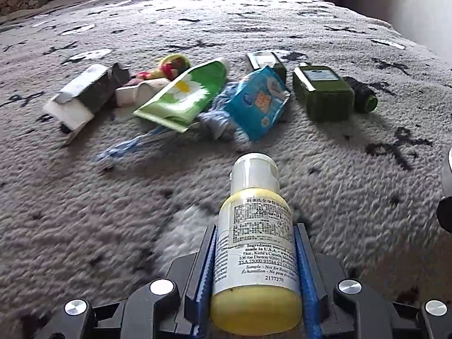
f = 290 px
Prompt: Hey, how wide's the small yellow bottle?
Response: I'd estimate 27 mm.

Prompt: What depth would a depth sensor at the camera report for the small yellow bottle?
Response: About 80 mm from the camera.

